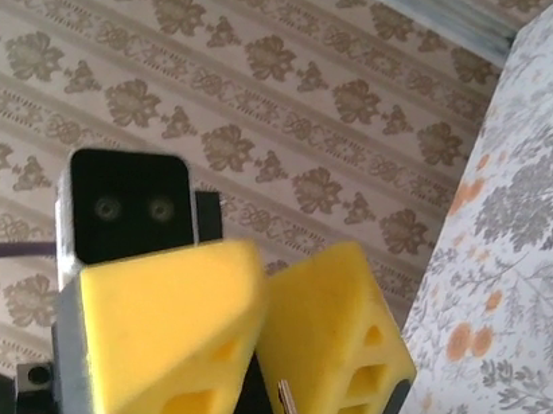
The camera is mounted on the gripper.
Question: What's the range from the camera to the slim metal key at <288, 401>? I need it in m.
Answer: Approximately 0.128 m

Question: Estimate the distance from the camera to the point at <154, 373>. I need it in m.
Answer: Approximately 0.087 m

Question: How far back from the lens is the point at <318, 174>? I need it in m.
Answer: Approximately 0.734 m

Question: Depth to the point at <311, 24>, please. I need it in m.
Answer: Approximately 0.766 m

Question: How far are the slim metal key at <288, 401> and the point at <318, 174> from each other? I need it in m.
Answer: Approximately 0.616 m

